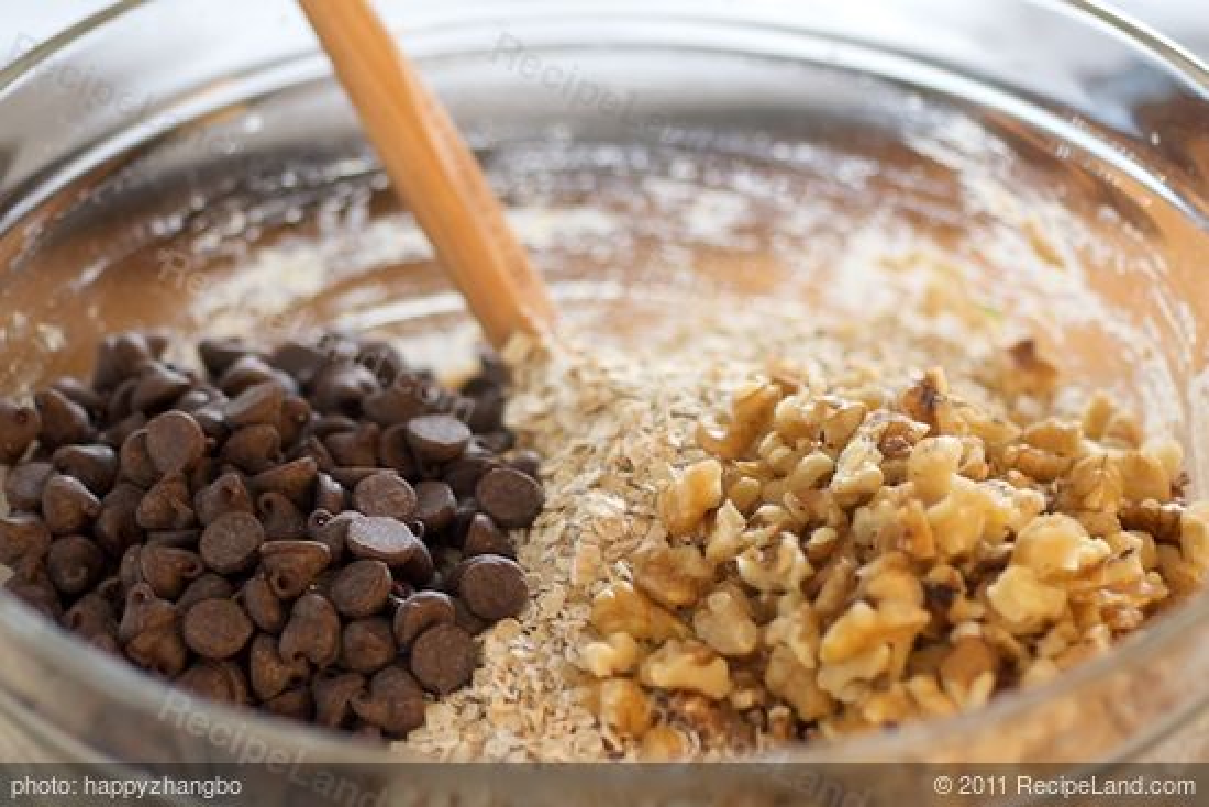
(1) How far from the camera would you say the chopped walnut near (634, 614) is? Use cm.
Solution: 34.3 centimeters
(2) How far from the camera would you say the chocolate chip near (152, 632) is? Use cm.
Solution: 34.3 centimeters
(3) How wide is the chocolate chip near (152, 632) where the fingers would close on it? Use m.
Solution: 0.009 meters
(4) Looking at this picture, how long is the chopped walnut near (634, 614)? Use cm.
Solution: 1.5 centimeters
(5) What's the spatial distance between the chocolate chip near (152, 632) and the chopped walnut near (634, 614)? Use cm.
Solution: 7.1 centimeters
